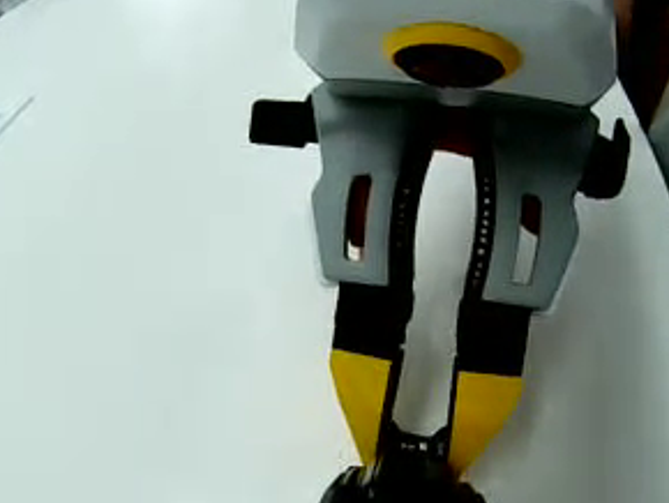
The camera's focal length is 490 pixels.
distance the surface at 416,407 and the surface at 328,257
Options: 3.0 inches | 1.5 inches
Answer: 3.0 inches
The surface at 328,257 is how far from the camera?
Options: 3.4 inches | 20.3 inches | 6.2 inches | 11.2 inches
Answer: 6.2 inches
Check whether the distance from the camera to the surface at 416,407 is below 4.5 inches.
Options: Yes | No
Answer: No
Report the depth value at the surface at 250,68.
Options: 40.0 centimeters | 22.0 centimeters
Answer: 40.0 centimeters
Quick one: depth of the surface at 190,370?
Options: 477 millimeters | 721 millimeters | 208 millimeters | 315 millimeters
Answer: 208 millimeters
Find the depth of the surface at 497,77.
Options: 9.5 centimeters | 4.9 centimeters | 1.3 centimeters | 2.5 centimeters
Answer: 9.5 centimeters
